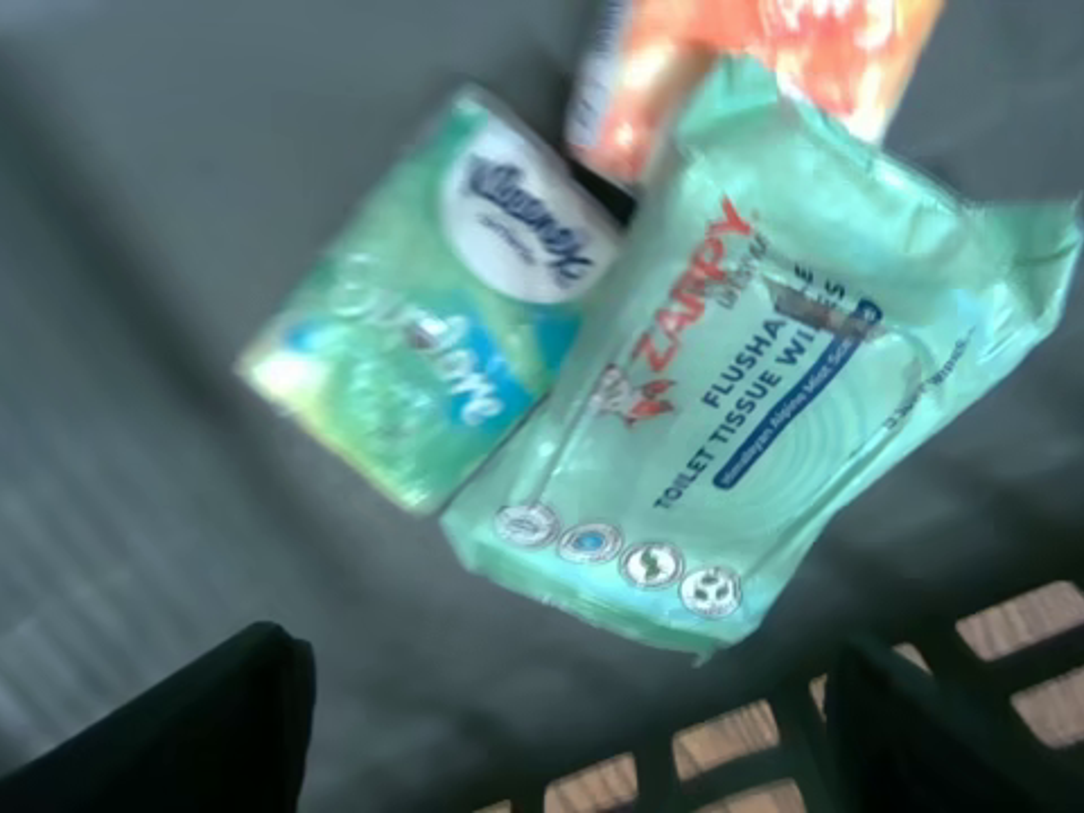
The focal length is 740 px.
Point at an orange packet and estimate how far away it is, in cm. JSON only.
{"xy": [838, 50], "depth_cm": 13.2}
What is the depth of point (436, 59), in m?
0.156
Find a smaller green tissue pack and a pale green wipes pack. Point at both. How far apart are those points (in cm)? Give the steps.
Smaller green tissue pack: at (439, 306), depth ≈ 14.4 cm
Pale green wipes pack: at (764, 387), depth ≈ 13.9 cm
Difference across the image ≈ 6.4 cm
Depth difference = 14.4 - 13.9 = 0.5 cm
Distance = √(difference across the image² + depth difference²) = √(6.4² + 0.5²) = 6.4 cm
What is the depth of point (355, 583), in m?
0.196
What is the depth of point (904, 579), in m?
0.182
